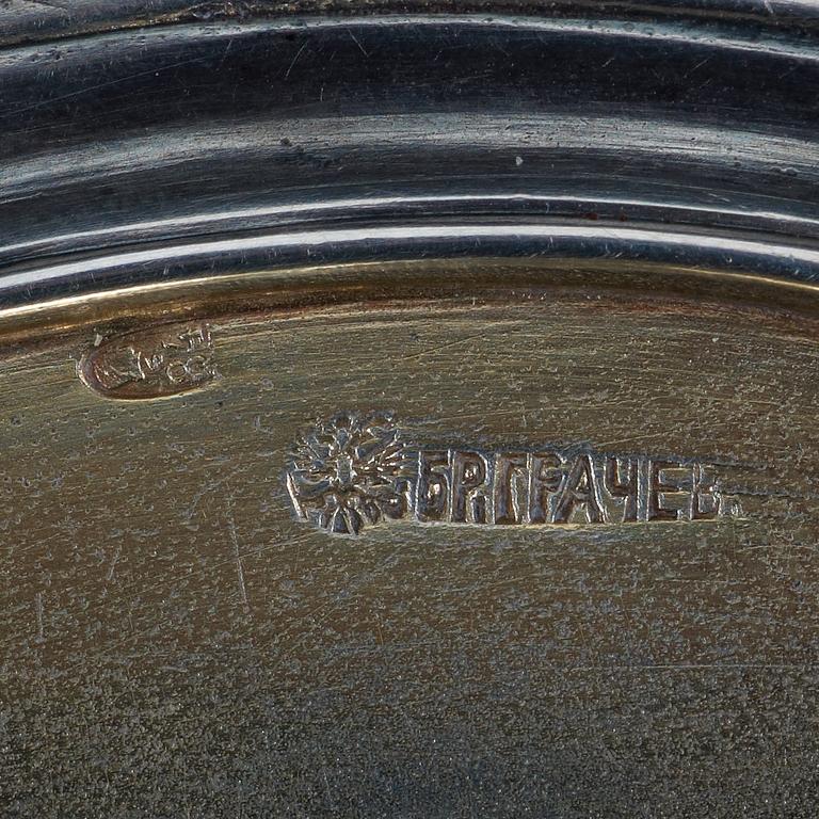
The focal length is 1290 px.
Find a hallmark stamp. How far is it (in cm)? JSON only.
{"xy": [487, 483], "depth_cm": 3.5}
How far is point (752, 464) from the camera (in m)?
0.03
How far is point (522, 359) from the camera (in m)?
0.04
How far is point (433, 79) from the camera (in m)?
0.04
